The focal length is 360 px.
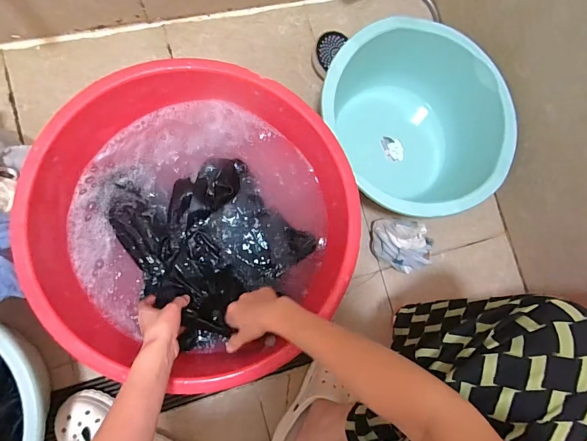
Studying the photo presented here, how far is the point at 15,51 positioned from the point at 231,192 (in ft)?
1.79

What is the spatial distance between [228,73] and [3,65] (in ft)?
1.67

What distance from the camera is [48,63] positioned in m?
0.74

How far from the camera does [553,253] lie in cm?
72.4

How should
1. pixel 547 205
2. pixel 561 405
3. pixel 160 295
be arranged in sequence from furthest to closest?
pixel 547 205, pixel 160 295, pixel 561 405

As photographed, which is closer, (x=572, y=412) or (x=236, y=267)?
(x=572, y=412)

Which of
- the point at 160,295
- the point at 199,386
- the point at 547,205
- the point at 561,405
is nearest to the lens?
the point at 561,405

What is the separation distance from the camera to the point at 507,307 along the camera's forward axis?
426 millimetres

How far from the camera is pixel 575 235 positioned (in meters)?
0.66

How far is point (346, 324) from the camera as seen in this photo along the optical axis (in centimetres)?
75.0

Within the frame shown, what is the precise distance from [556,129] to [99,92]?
2.544ft

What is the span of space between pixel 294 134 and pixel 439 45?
343 millimetres

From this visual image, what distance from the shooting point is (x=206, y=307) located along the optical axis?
614 mm

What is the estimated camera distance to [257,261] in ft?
2.12

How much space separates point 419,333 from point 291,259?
0.821ft

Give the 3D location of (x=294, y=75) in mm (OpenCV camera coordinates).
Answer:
(2, -325, 805)

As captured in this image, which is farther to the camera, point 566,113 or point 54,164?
point 566,113

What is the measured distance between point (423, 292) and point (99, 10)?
0.88 metres

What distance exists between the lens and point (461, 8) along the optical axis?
0.76 metres

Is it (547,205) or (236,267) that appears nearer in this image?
(236,267)

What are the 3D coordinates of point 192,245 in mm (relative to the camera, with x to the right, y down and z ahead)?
(-177, 44, 630)

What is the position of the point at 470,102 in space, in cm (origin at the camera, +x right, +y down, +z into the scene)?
(35.7, -23.8, 72.2)

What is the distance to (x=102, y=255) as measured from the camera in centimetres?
61.5
